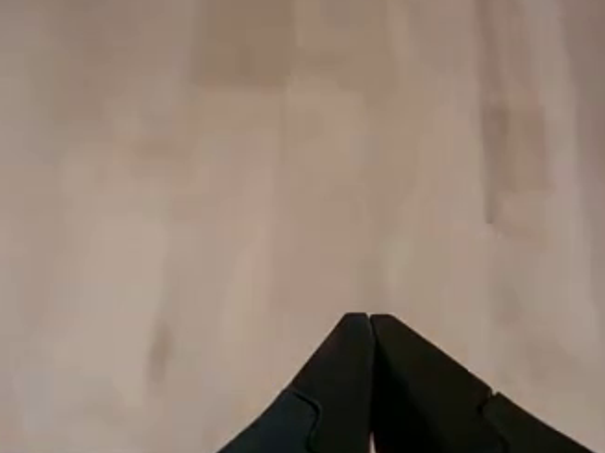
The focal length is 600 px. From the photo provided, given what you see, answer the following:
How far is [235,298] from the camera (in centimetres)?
25.1

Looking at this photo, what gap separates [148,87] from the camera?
28.1 centimetres

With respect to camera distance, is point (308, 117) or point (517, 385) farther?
point (308, 117)

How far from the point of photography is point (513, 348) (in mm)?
256

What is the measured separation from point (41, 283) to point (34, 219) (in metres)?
0.029

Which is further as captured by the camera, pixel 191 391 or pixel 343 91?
pixel 343 91

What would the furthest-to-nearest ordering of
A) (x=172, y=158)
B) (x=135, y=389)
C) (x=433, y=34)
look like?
1. (x=433, y=34)
2. (x=172, y=158)
3. (x=135, y=389)

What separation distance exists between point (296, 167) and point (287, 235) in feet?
0.110

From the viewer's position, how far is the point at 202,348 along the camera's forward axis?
243 mm

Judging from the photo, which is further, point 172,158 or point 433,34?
point 433,34

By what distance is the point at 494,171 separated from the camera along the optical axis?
28.5 centimetres

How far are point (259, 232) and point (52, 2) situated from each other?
0.508ft

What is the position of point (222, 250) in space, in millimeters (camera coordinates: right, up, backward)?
(-34, -10, -258)

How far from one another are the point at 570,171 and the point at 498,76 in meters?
0.059

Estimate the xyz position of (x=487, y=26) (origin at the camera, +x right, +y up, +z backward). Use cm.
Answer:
(9.6, 10.4, -31.3)

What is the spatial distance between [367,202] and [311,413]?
0.690ft

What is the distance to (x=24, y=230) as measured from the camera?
25.1cm

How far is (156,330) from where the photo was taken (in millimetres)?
243

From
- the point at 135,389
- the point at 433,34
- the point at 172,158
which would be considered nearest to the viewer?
the point at 135,389

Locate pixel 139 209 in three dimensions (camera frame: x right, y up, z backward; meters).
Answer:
(-0.071, 0.007, -0.260)

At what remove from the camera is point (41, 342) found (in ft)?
0.776

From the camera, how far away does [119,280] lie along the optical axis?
0.815ft

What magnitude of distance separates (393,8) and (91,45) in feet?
0.498
